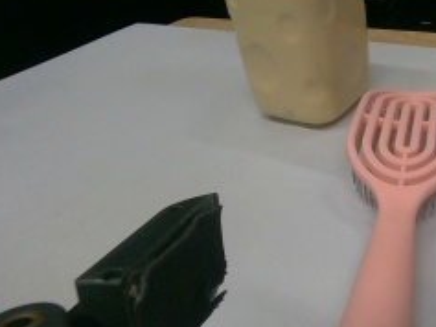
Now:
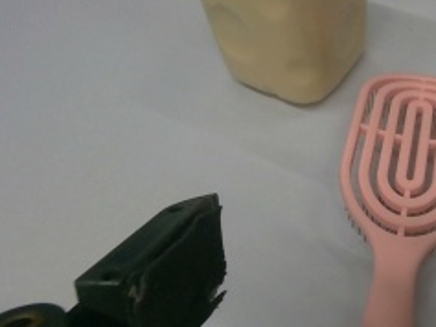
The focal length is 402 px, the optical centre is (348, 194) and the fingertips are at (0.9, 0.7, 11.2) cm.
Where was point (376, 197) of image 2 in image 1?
[379, 161]
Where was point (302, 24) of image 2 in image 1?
[315, 47]
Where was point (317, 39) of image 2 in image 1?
[327, 61]
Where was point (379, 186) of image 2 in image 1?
[381, 153]
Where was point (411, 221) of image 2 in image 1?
[409, 174]
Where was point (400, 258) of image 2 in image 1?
[401, 201]
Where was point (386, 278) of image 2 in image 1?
[388, 216]
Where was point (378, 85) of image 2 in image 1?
[377, 94]
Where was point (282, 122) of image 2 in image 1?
[300, 139]
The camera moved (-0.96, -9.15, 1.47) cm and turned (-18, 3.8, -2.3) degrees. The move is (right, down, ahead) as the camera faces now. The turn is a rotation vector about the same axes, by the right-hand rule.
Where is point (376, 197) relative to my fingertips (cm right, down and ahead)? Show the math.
Match in image 1: (379, 161)
Lens distortion: small
With the camera's turn undone = (379, 161) rotated by (18, -3.8, 2.3) degrees = (358, 27)
Parallax in y = 27 - 197 = -170 px
Pixels from centre = 27 - 194 = -167 px
Depth = (focal length × move down - pixels from centre × move ahead) / parallax = (402 × (-9.15) - (-167) × 1.47) / (-170) = (-3678.3 - (-245.49)) / (-170) = -3432.81 / (-170) = 20.2 cm
Right of the camera = (x - centre x) × depth / focal length = (376 - 348) × 20.2 / 402 = 1.4 cm
Down from the camera = (y - centre y) × depth / focal length = (197 - 194) × 20.2 / 402 = 0.2 cm
Offset = (right, down, depth) - fingertips = (1.4, 0.2, 20.2) - (0.9, 0.7, 11.2) = (0.5, -0.5, 9.0) cm
Would closing now pinch that exact spot? no
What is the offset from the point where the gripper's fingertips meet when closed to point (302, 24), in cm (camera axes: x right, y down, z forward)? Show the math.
Match in image 1: (315, 47)
Lens distortion: small
With the camera's turn undone = (315, 47) rotated by (18, -3.8, 2.3) degrees = (289, -125)
Parallax in y = -125 - 24 = -149 px
Pixels from centre = -125 - 194 = -319 px
Depth = (focal length × move down - pixels from centre × move ahead) / parallax = (402 × (-9.15) - (-319) × 1.47) / (-149) = (-3678.3 - (-468.93)) / (-149) = -3209.37 / (-149) = 21.5 cm
Right of the camera = (x - centre x) × depth / focal length = (302 - 348) × 21.5 / 402 = -2.5 cm
Down from the camera = (y - centre y) × depth / focal length = (24 - 194) × 21.5 / 402 = -9.1 cm
Offset = (right, down, depth) - fingertips = (-2.5, -9.1, 21.5) - (0.9, 0.7, 11.2) = (-3.4, -9.8, 10.3) cm
Would closing now pinch that exact spot? no
